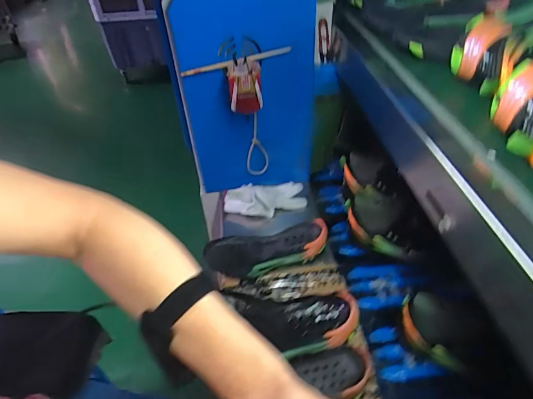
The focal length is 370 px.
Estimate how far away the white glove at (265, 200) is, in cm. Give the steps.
Edge pixels: (223, 204), (307, 200)
True span ≈ 20.7 cm
Span in pixels = √((307 − 223)² + (204 − 200)²) = 84 px
Distance from the camera = focal length × true span / span in pixels = 370 × 20.7 / 84 = 91.2 cm
